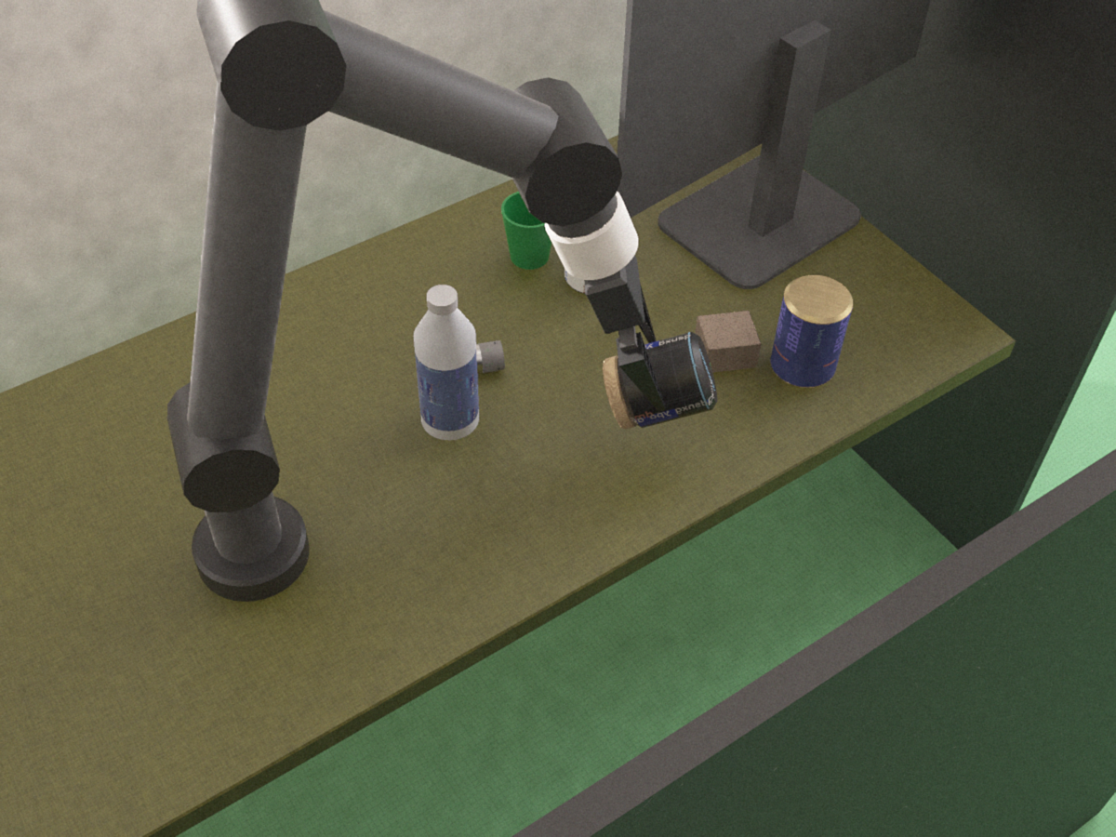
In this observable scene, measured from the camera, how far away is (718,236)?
162.0 centimetres

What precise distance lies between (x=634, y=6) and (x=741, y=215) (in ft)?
1.506

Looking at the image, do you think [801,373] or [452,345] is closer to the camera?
[452,345]

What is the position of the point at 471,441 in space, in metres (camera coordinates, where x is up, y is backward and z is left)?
(-0.025, -1.415, 0.093)

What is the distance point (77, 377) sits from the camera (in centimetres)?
146.4

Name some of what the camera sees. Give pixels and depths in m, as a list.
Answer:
- jar [673, 379]: 1.285 m
- monitor [740, 101]: 1.455 m

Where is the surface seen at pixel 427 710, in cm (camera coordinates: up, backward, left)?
(-41.9, -188.2, 18.7)

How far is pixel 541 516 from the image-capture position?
1.352m

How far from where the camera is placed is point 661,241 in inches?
64.07

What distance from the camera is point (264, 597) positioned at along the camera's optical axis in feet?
4.182

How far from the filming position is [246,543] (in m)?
1.242

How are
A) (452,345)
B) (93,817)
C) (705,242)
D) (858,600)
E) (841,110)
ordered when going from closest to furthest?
(93,817) → (452,345) → (705,242) → (841,110) → (858,600)

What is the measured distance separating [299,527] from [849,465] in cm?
116.0

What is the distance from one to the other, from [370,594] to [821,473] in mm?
1086

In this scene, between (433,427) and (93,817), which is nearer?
(93,817)

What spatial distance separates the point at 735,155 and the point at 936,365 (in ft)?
1.094

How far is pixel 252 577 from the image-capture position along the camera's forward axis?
1.256 m

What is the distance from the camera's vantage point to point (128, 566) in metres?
1.302
